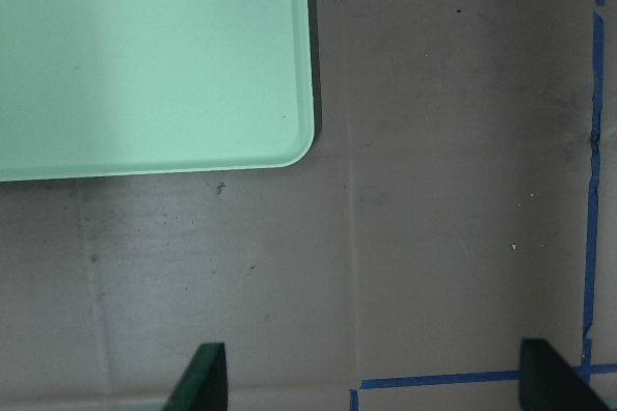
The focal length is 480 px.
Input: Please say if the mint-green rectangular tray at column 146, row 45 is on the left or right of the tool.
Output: Left.
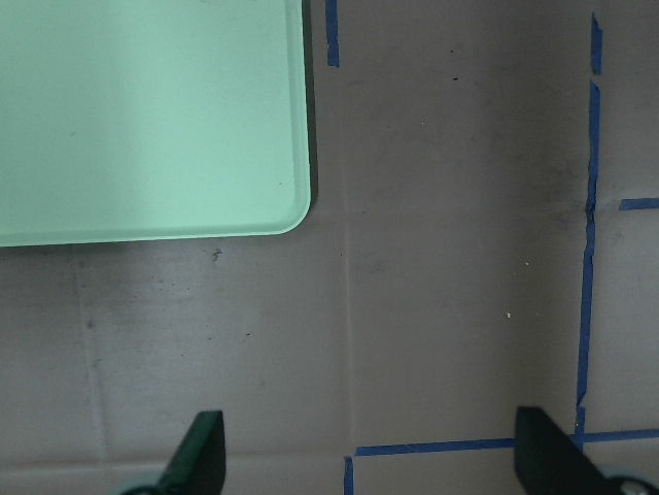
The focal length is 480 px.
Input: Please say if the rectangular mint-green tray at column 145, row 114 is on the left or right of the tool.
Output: Left.
